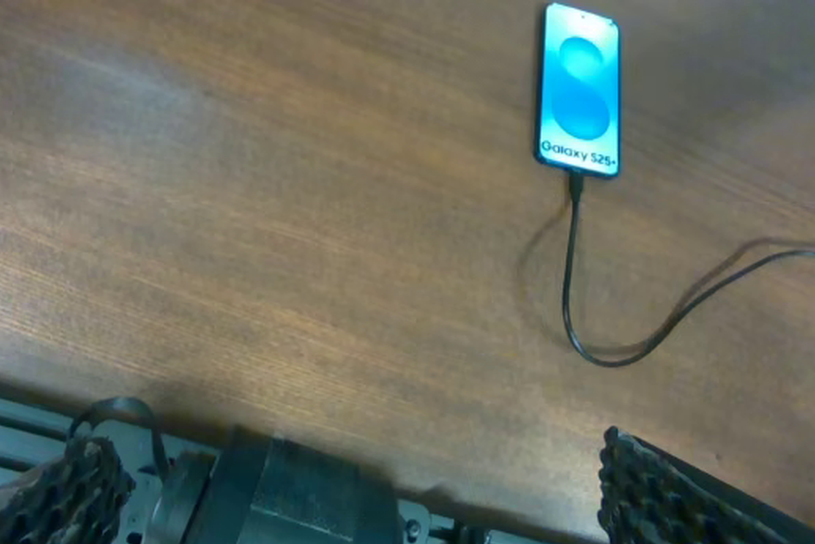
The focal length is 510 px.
Is the phone at pixel 577,144 positioned to the left or right of the gripper in this frame?
Right
what's the forward distance to the phone at pixel 577,144 from the fingertips along the gripper's axis
Round it.
36 centimetres
